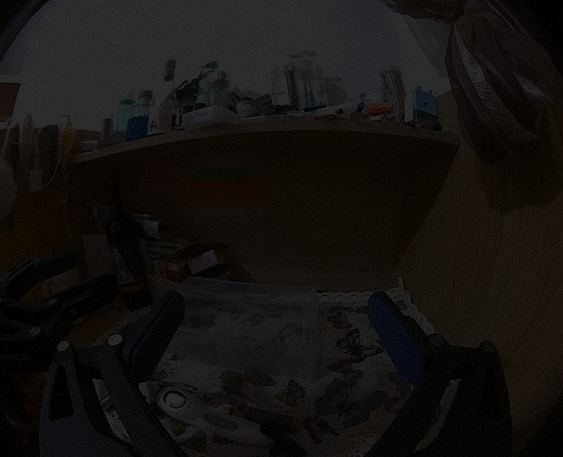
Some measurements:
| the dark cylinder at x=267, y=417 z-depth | 7.4 inches |
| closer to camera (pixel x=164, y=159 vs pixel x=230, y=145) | pixel x=230, y=145 |
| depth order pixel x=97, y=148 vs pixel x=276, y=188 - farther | pixel x=276, y=188 |
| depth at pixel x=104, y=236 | 16.2 inches |
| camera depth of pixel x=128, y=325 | 13.3 inches |
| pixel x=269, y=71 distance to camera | 15.1 inches |
